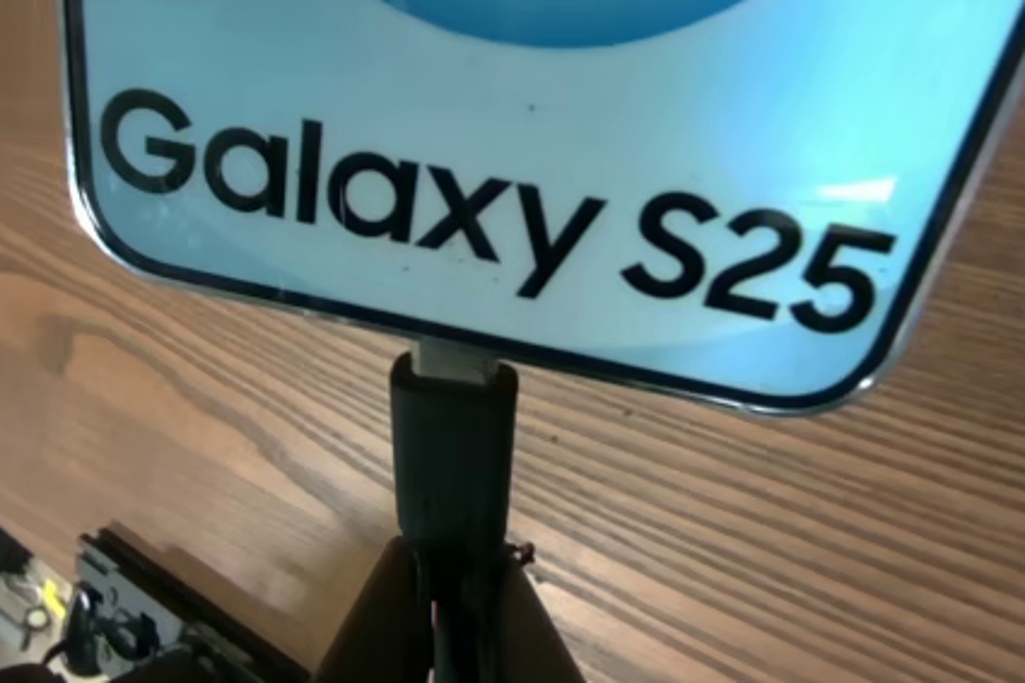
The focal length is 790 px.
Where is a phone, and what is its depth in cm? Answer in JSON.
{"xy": [551, 107], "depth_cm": 5.6}
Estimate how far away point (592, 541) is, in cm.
31.5
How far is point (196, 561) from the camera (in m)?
0.458
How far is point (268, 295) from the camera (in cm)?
6.6
